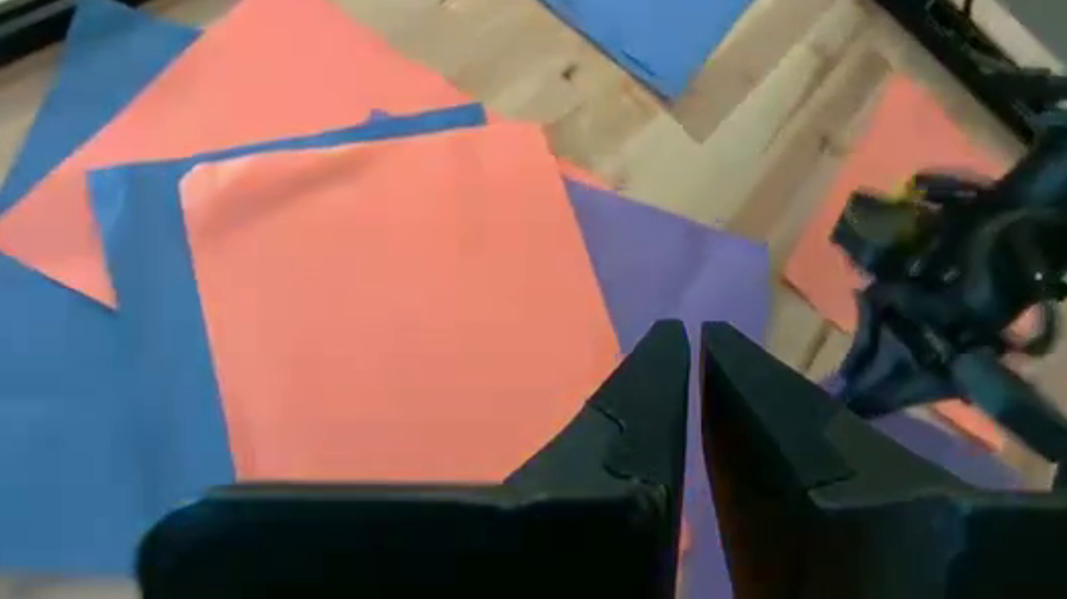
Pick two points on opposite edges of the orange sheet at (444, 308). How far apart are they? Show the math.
Physical size ≈ 23.0 cm
Opposite edges: (211, 339), (600, 289)
Size in pixels = sqrt((600 - 211)^2 + (339 - 289)^2) = 392 px
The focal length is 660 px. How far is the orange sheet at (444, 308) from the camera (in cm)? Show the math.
Distance from the camera = focal length * physical size / size in pixels = 660 * 23.0 / 392 = 38.7 cm
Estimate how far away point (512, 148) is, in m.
0.47
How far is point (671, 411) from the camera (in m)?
0.07
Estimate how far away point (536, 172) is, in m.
0.47
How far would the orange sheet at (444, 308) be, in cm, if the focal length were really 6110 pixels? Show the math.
Distance from the camera = focal length * physical size / size in pixels = 6110 * 23.0 / 392 = 358.5 cm
